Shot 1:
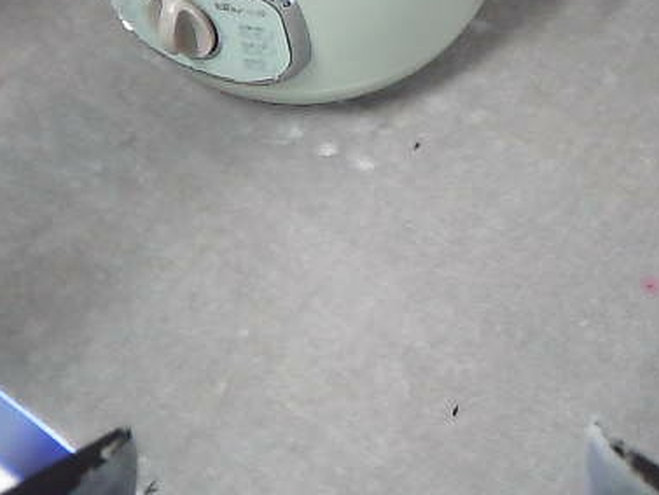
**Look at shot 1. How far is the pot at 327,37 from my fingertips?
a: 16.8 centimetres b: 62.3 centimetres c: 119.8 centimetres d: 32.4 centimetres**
d

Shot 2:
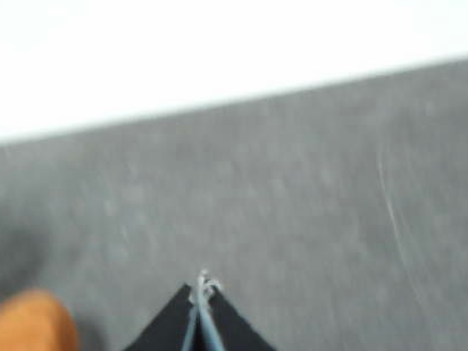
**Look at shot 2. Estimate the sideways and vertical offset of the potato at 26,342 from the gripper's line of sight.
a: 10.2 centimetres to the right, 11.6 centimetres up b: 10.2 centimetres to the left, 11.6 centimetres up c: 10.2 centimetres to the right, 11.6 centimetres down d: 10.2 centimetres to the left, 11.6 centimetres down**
d

